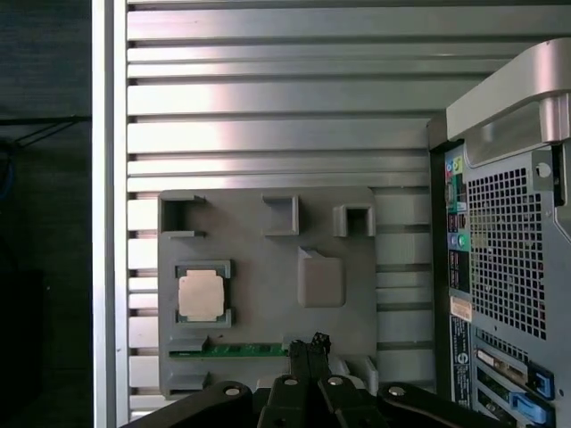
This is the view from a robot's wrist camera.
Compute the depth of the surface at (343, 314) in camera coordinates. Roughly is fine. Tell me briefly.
Approximately 354mm.
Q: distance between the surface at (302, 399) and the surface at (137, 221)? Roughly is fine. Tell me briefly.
About 310mm apart.
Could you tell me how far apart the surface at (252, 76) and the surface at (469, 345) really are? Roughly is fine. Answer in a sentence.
The distance is about 346mm.
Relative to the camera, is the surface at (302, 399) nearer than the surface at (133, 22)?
Yes
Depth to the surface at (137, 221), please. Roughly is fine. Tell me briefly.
Somewhere near 362mm.
